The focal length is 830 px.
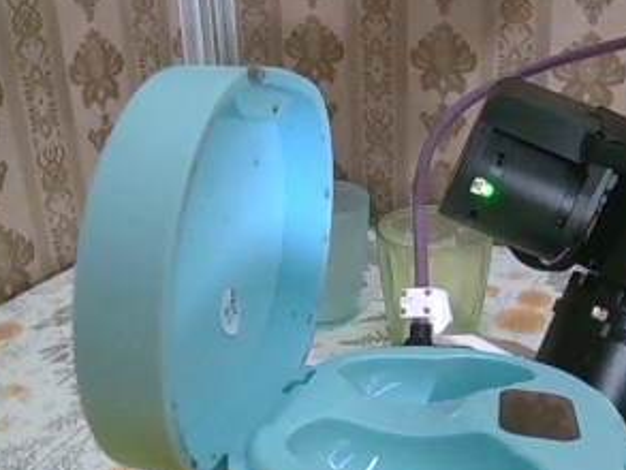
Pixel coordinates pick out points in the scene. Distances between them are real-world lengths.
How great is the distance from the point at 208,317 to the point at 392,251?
481 mm

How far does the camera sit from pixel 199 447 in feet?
0.268

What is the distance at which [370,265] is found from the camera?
0.738 meters

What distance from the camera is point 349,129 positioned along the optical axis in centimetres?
87.0

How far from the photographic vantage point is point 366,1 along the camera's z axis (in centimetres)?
80.8

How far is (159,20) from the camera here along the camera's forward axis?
2.804 feet

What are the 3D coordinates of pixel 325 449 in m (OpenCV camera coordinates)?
(0.001, 0.022, 0.085)

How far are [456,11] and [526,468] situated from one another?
736mm

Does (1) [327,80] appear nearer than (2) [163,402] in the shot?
No

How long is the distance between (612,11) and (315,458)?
2.297 ft

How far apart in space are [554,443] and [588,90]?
2.313ft

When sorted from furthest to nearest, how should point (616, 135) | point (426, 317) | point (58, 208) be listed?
1. point (58, 208)
2. point (426, 317)
3. point (616, 135)

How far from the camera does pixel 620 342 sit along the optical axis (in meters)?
0.347

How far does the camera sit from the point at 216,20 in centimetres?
88.4

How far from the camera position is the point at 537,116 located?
0.350 meters

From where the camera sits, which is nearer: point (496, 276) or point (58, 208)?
point (496, 276)

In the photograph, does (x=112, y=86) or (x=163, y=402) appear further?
(x=112, y=86)

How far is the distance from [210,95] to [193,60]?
2.774 feet

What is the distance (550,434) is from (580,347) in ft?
0.960

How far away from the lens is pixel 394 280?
0.576 m

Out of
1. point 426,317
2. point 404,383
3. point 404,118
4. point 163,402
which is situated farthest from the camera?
point 404,118

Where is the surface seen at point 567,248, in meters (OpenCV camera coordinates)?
(0.114, 0.006, 0.360)

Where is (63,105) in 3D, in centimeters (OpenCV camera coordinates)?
(-21.6, -11.4, 76.4)
